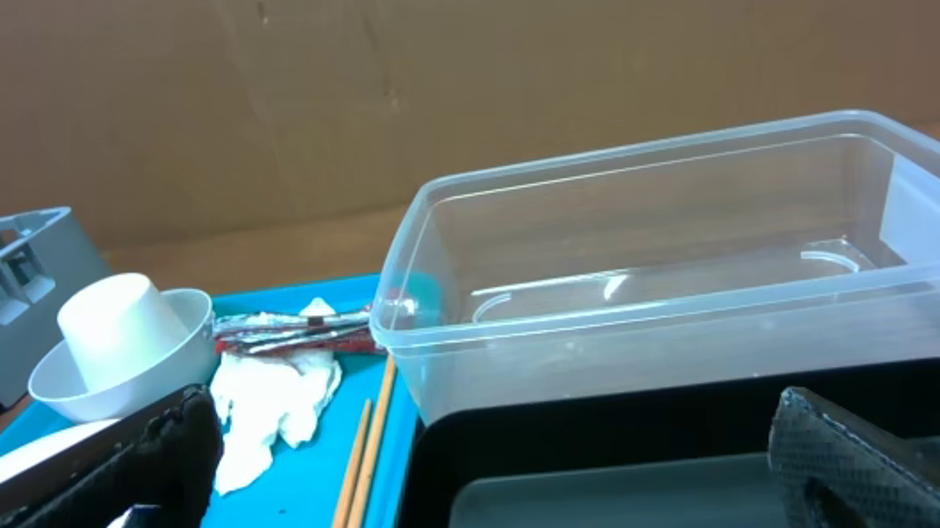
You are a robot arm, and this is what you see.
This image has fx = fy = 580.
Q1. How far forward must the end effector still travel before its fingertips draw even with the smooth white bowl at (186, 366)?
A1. 23.6 cm.

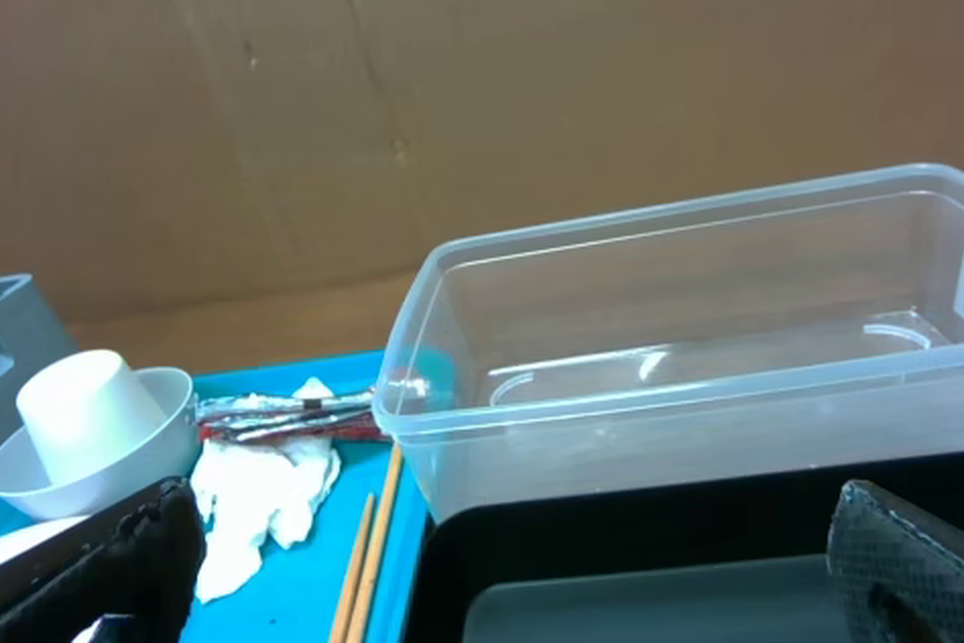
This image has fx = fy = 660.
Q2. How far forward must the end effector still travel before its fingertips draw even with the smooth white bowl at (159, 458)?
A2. 23.3 cm.

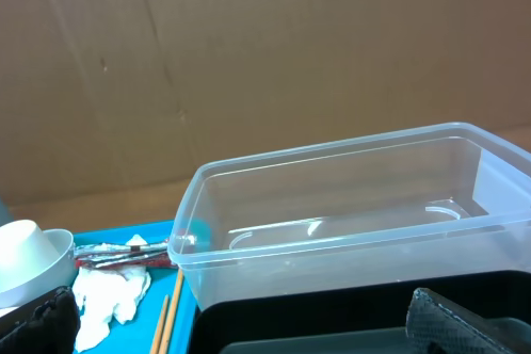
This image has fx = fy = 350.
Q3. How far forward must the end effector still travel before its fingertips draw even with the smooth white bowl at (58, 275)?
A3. 23.6 cm.

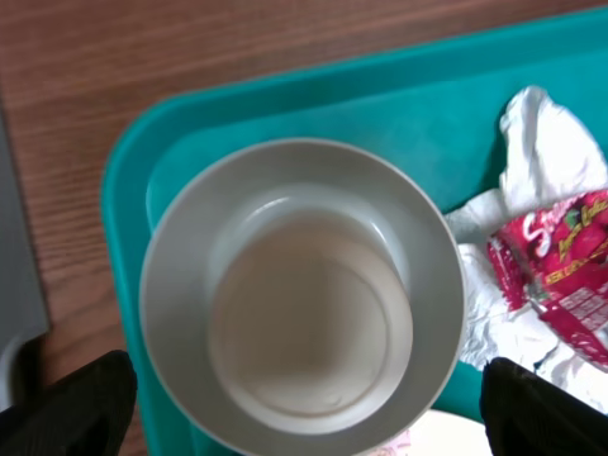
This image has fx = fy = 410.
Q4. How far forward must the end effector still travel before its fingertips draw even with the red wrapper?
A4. 6.6 cm.

